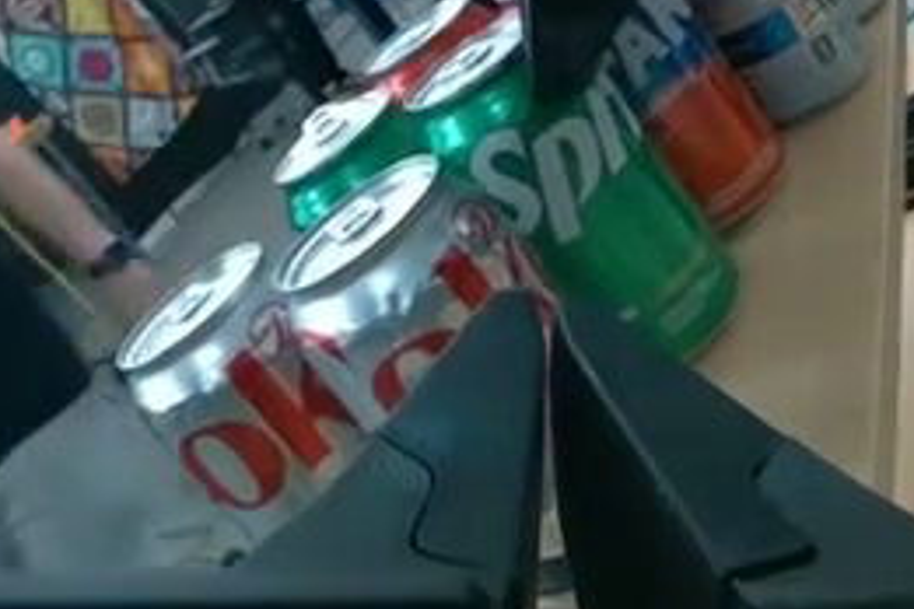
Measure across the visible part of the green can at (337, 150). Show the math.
Real span ≈ 4.8 cm
Edge pixels: (281, 190), (396, 110)
Span in pixels = √((396 − 281)² + (190 − 110)²) = 140 px
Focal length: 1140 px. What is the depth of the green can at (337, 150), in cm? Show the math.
Distance from the camera = focal length × real span / span in pixels = 1140 × 4.8 / 140 = 39.1 cm
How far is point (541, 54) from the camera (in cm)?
32.6
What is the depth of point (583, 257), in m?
0.362
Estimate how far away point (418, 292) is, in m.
0.277
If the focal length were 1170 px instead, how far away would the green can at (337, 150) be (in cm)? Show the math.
Distance from the camera = focal length × real span / span in pixels = 1170 × 4.8 / 140 = 40.1 cm
